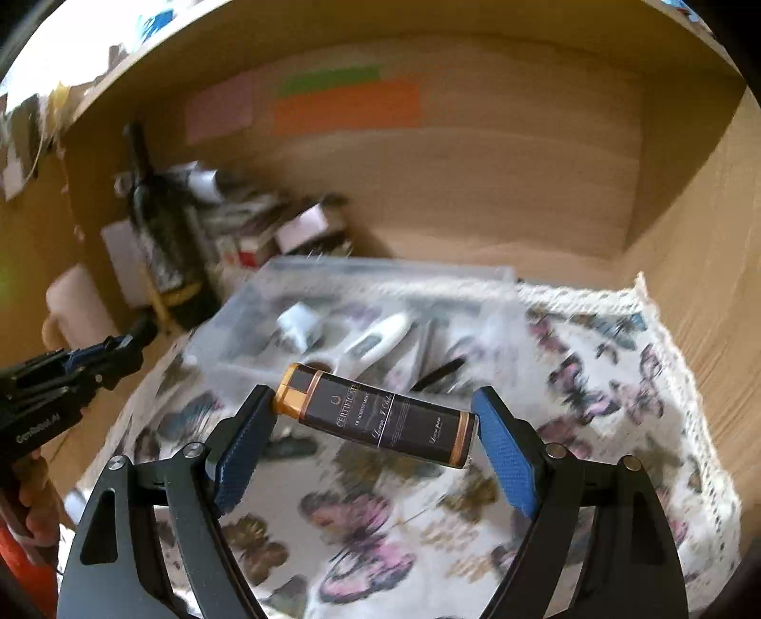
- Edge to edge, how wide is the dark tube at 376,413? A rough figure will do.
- Approximately 2 centimeters
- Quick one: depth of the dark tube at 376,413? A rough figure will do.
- Approximately 10 centimeters
